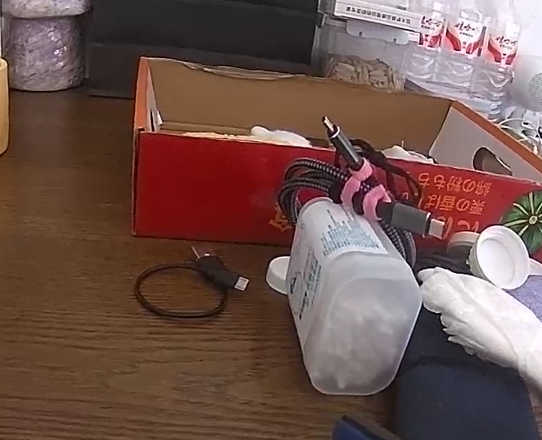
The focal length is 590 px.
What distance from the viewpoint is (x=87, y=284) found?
0.313 metres

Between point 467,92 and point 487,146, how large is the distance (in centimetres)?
23.5

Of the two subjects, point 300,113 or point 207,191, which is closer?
point 207,191

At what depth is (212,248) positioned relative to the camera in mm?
370

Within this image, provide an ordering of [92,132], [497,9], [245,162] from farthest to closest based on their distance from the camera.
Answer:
1. [497,9]
2. [92,132]
3. [245,162]

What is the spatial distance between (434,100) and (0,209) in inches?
17.53

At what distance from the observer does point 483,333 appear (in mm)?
250

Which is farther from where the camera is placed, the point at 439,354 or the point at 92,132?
the point at 92,132

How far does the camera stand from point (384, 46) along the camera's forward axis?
2.250ft

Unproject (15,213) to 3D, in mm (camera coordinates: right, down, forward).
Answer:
(-172, -6, 371)

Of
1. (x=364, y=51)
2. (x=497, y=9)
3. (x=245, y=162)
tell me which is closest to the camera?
(x=245, y=162)

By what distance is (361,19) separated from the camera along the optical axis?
0.612m

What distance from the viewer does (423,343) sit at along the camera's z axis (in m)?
0.268

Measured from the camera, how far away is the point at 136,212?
0.359 metres

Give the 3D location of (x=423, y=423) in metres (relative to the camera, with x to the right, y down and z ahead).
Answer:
(0.066, 0.081, 0.228)

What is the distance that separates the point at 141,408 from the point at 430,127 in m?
0.478

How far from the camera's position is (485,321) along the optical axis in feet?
0.844

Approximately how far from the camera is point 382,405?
265mm

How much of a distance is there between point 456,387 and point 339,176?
0.389ft

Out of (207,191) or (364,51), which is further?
(364,51)

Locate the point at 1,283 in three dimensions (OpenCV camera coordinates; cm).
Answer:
(-14.8, 3.4, 29.8)

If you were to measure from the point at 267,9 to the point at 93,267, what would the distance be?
1.419 feet

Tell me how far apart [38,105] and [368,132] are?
357 mm
